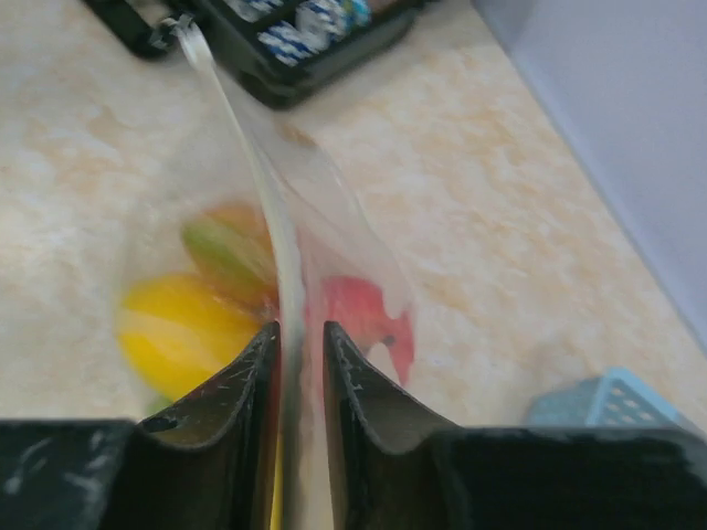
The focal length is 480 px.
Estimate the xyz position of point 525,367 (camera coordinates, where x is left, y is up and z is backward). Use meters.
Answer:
(-0.150, -0.090, -0.433)

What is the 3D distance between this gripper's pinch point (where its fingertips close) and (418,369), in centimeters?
26.1

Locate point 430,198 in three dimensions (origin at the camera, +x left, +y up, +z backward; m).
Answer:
(-0.071, 0.063, -0.461)

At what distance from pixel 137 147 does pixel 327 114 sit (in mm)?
176

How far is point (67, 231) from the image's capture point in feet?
1.070

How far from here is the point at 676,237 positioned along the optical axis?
0.538 metres

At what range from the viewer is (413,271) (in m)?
0.425

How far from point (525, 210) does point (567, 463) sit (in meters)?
0.499

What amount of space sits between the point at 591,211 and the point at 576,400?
0.254 meters

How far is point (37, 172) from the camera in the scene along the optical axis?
33.2cm

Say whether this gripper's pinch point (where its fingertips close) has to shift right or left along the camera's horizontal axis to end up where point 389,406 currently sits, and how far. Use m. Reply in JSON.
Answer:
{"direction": "right", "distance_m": 0.022}

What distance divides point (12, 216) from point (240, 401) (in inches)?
12.78

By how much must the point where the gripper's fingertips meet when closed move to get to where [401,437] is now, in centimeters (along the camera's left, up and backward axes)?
(-2.3, -0.3, 8.1)

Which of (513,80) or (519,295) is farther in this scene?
(513,80)

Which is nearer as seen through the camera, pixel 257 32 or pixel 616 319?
pixel 257 32

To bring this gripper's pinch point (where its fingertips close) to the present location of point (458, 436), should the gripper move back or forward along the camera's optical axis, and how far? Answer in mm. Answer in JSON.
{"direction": "back", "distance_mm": 114}

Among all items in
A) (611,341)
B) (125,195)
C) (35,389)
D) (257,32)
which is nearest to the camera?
(35,389)

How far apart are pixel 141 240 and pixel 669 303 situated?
0.541m

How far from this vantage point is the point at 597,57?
538 millimetres

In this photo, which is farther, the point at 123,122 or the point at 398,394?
the point at 123,122

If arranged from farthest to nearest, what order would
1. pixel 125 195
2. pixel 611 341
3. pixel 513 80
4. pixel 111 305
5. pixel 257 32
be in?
pixel 513 80, pixel 611 341, pixel 257 32, pixel 125 195, pixel 111 305

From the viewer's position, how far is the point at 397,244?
16.84 inches

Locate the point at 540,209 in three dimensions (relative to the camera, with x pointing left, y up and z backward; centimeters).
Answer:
(-19.3, 5.8, -51.1)

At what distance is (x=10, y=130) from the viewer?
0.335 metres

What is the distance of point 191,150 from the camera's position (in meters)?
0.385

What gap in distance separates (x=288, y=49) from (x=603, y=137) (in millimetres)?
378

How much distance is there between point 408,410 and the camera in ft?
0.271
